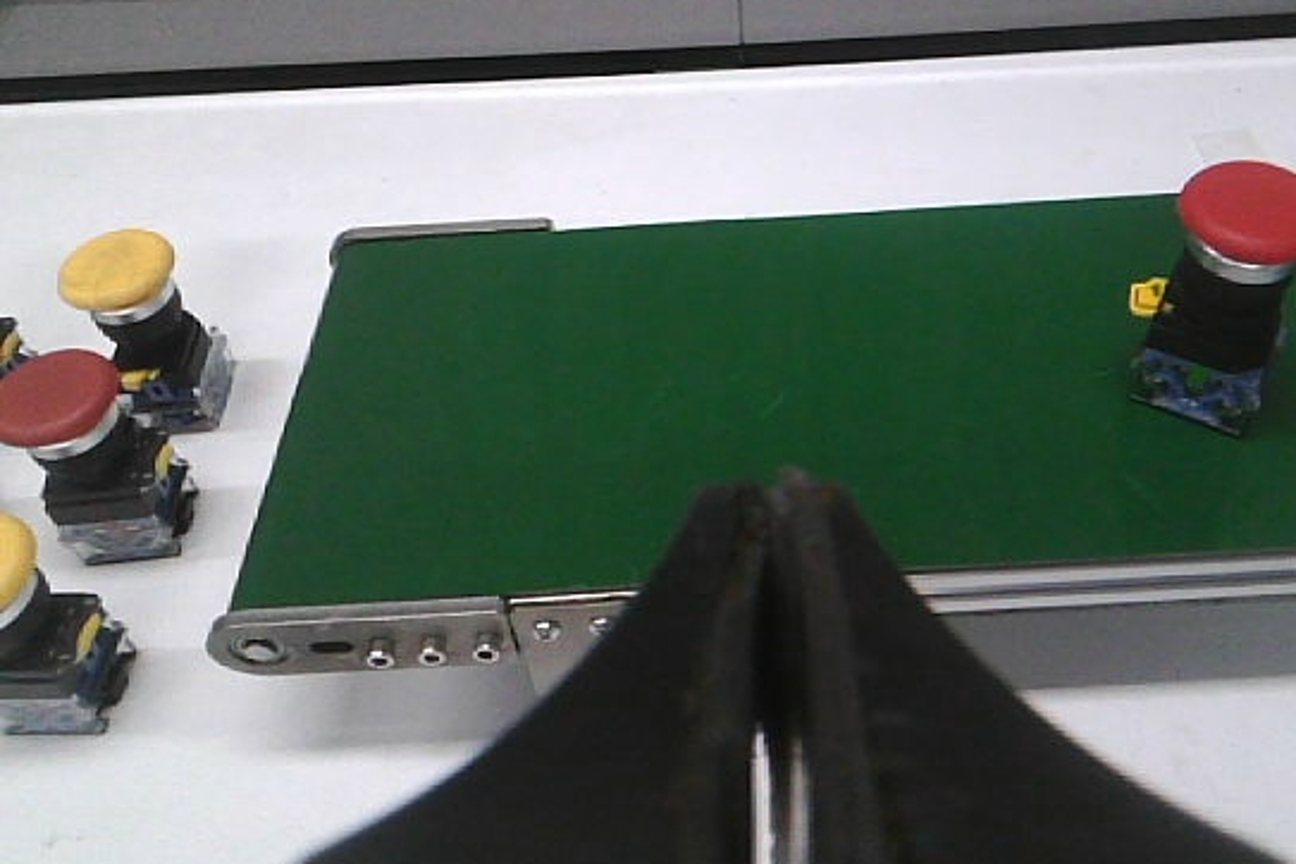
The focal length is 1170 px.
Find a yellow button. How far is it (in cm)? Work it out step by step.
Position in the image: (120, 268)
Edges: (60, 269), (170, 269)
Size in the image = 170 - 60 = 110 px
True size ≈ 3.6 cm
Depth = focal length × true size / size in the image = 1170 × 3.6 / 110 = 38.3 cm
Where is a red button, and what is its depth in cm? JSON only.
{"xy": [1254, 213], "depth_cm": 31.9}
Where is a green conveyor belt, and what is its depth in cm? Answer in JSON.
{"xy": [516, 406], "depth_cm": 36.7}
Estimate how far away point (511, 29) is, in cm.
59.3
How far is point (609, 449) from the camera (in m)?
0.353
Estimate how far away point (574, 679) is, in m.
0.077
